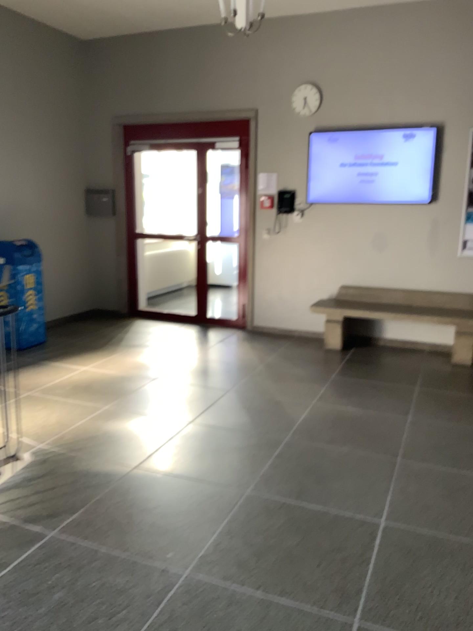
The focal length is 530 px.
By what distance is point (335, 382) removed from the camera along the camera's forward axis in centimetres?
451

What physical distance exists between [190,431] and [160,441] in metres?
0.23

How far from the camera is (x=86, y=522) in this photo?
2.50m

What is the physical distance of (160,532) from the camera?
2436mm

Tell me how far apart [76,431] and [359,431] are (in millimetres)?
1867

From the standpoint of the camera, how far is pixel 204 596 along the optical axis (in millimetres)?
2037

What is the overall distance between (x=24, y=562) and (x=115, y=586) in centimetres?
44

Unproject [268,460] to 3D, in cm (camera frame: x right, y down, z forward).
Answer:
(18, 86, 311)

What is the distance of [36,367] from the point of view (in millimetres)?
4660

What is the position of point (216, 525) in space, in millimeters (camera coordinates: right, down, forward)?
(-97, 991, 2494)

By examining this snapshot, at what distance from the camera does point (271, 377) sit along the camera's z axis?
4602 mm

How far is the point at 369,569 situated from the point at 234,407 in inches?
73.3

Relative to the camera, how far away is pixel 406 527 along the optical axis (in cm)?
249

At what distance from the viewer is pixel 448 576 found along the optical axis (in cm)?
217

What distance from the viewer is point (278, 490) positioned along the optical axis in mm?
2793

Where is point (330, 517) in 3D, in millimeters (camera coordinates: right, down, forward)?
(446, 982, 2561)

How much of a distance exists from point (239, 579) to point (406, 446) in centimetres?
162
